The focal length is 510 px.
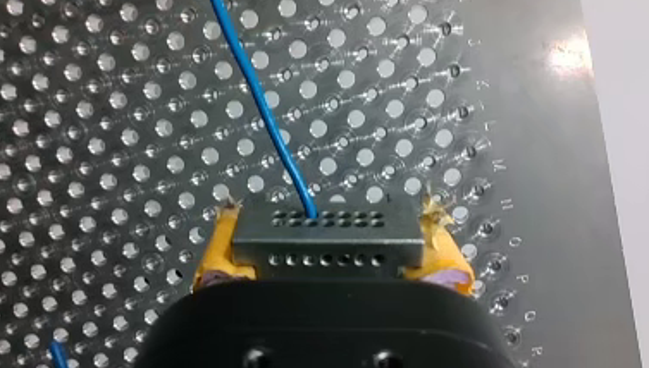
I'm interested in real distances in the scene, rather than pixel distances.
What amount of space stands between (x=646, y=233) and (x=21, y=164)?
1.111 ft

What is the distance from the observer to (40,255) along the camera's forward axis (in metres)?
0.299

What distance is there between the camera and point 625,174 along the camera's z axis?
0.858 ft

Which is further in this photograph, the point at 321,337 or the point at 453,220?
the point at 453,220

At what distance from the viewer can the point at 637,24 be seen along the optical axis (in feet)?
0.823

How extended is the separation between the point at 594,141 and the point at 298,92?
0.146 metres

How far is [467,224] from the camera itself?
263 mm

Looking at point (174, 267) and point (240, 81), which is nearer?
point (240, 81)

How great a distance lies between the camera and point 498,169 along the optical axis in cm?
25.7

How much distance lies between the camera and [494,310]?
0.268 meters

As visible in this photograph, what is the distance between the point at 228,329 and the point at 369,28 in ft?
0.669

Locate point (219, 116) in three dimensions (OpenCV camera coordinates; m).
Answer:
(-0.055, -0.036, 0.272)

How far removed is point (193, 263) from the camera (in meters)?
0.287

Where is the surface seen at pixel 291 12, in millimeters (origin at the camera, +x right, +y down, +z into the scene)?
(-16, -85, 258)

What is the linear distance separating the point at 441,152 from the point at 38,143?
22.0 centimetres

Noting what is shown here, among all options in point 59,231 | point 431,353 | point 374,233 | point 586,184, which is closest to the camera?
point 431,353

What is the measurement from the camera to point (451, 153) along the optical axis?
259mm

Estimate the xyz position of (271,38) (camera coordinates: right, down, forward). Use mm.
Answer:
(-27, -73, 262)

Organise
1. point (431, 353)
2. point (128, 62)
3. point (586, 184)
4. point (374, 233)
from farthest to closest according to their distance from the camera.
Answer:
point (128, 62) → point (586, 184) → point (374, 233) → point (431, 353)

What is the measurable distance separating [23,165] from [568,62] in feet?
0.957

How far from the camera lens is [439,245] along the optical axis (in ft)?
0.405

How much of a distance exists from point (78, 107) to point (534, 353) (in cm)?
27.6
